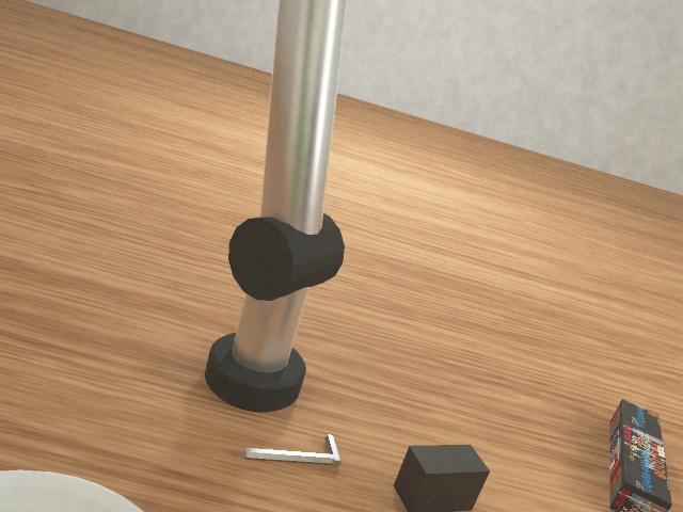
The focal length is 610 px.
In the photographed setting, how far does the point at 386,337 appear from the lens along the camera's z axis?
83.2 centimetres

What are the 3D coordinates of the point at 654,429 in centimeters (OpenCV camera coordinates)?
(37.1, 20.6, 72.9)

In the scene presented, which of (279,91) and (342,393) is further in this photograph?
(342,393)

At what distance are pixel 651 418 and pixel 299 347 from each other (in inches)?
17.28

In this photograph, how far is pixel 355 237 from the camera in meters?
1.18

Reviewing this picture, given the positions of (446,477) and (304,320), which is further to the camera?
(304,320)

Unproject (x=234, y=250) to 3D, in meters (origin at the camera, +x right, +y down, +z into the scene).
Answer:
(-0.100, -0.005, 0.576)

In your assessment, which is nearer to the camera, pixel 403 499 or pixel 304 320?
pixel 403 499

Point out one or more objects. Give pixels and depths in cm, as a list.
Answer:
- block [441,478]: 53.0 cm
- hex key [298,456]: 55.4 cm
- box [637,462]: 65.1 cm

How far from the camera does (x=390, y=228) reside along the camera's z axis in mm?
1285

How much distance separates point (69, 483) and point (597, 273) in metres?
1.26

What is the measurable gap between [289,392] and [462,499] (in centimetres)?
19.1

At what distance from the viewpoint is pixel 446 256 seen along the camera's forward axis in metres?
1.22

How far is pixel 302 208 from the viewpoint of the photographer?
0.56 m

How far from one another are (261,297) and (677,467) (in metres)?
0.55

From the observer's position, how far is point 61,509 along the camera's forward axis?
0.43 metres

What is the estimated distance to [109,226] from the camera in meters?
0.91

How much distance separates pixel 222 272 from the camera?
87.3 cm
